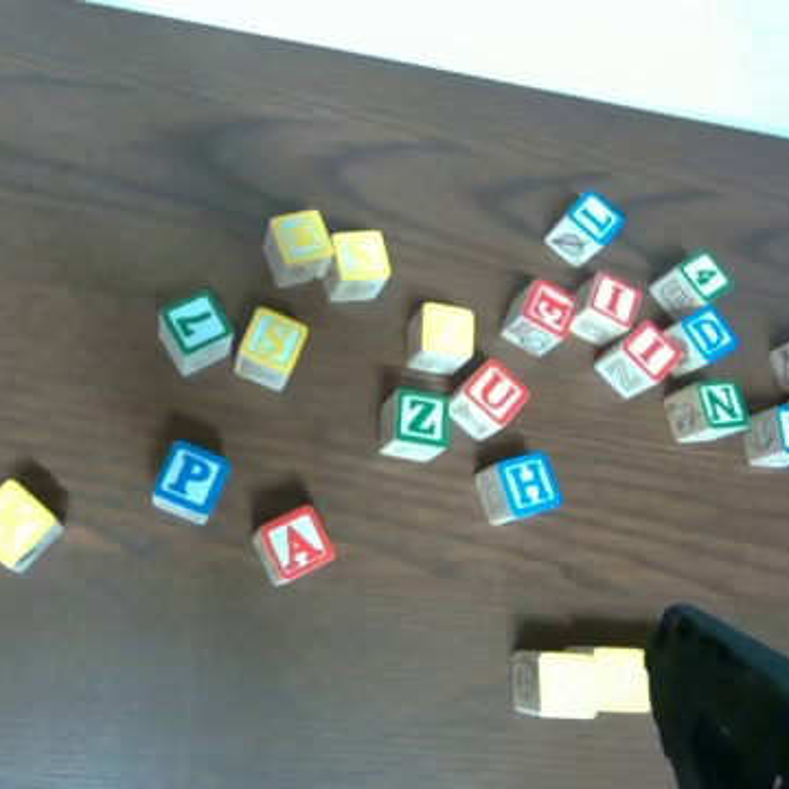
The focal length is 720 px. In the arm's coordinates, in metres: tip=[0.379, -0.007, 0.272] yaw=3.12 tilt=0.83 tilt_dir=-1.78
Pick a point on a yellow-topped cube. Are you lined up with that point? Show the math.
Yellow-topped cube: pixel (299, 248)
Spot straight below the gripper: (186, 655)
Offset right in the image ≈ 0.047 m
Offset up in the image ≈ 0.216 m
Image right, in the arm's axes = (cos(yaw), sin(yaw)) = (cos(3.12), sin(3.12)) = (-1.000, 0.022)
Image up, in the arm's axes = (-sin(yaw), cos(yaw)) = (-0.022, -1.000)
Move = offset right * image right + offset up * image up = 0.047 * (-1.000, 0.022) + 0.216 * (-0.022, -1.000) = (-0.052, -0.215) m
New position = tip + move = (0.379, -0.007) + (-0.052, -0.215) = (0.327, -0.222) m
Length of the move = sqrt((-0.052)^2 + (-0.215)^2) = 0.221 m
Lined up (within 0.02 m)? 0.221 >= 0.02, so no
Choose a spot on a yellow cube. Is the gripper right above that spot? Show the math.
Yellow cube: pixel (16, 527)
Spot straight below the gripper: (186, 655)
Offset right in the image ≈ -0.083 m
Offset up in the image ≈ 0.054 m
Image right, in the arm's axes = (cos(yaw), sin(yaw)) = (cos(3.12), sin(3.12)) = (-1.000, 0.022)
Image up, in the arm's axes = (-sin(yaw), cos(yaw)) = (-0.022, -1.000)
Move = offset right * image right + offset up * image up = -0.083 * (-1.000, 0.022) + 0.054 * (-0.022, -1.000) = (0.082, -0.056) m
New position = tip + move = (0.379, -0.007) + (0.082, -0.056) = (0.461, -0.063) m
Length of the move = sqrt(0.082^2 + (-0.056)^2) = 0.099 m
Lined up (within 0.02 m)? 0.099 >= 0.02, so no
